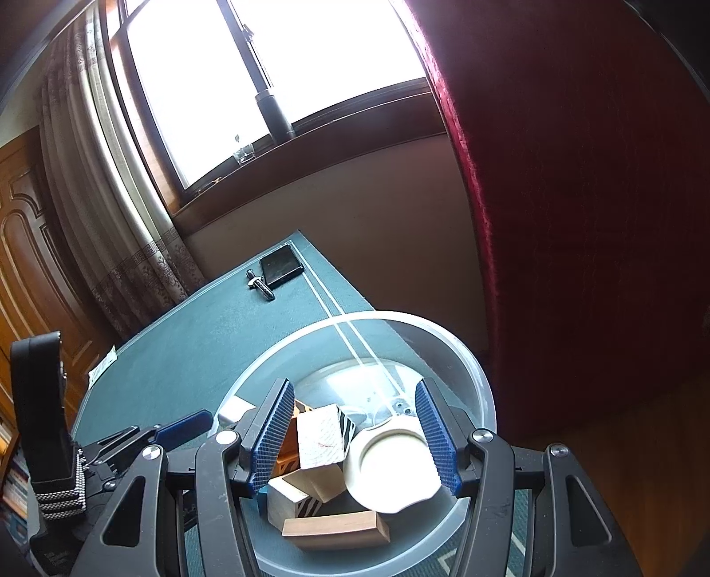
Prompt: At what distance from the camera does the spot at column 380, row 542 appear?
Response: 4.6in

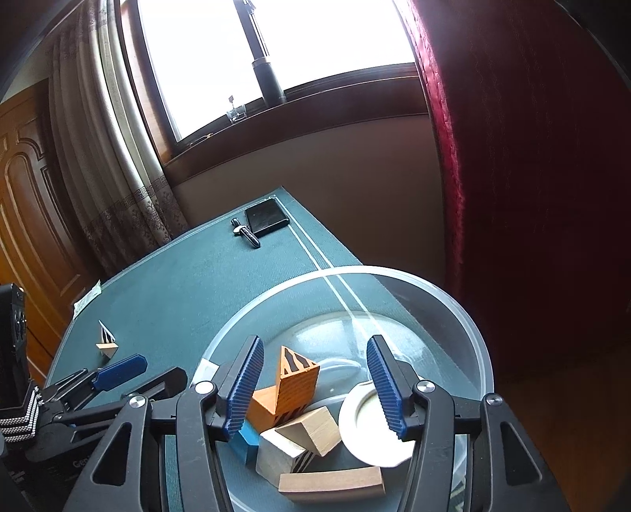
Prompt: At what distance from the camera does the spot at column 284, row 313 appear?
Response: 9.6in

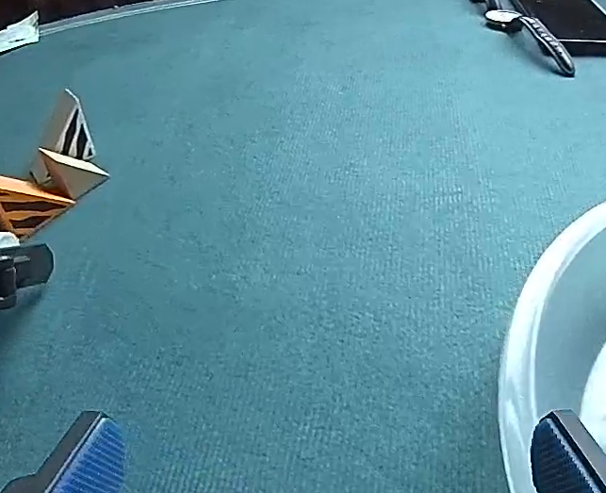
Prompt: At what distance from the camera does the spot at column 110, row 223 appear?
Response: 11.5in

